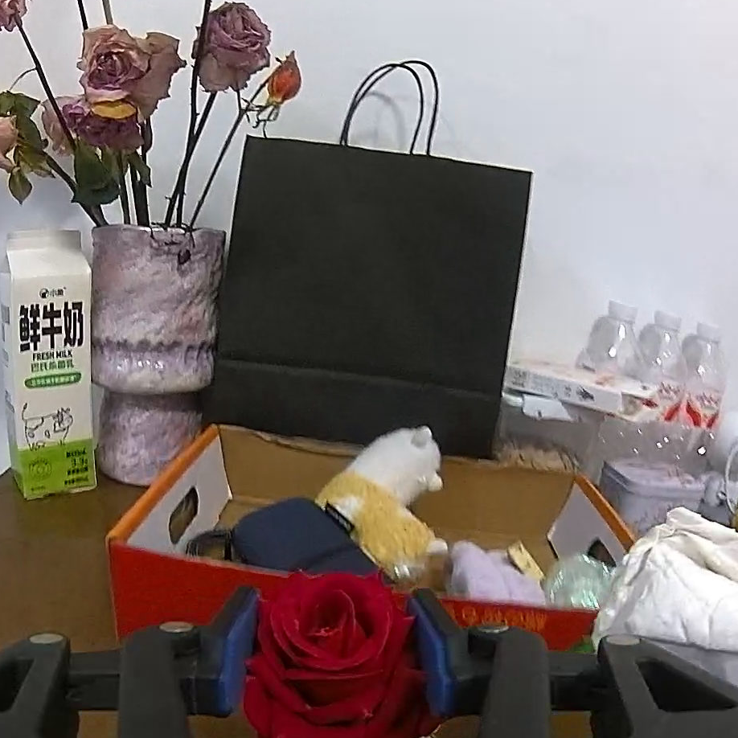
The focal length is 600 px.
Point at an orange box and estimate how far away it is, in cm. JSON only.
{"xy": [234, 471], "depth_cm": 52.5}
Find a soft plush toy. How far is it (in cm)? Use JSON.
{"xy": [399, 464], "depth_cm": 45.1}
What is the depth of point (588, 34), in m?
0.503
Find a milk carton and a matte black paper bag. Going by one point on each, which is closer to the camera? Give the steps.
Milk carton: at (47, 275), depth ≈ 44.2 cm
Matte black paper bag: at (368, 293), depth ≈ 49.7 cm
Compare the depths: 44.2 < 49.7
Answer: milk carton
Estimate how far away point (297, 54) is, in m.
0.519
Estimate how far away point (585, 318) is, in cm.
61.3
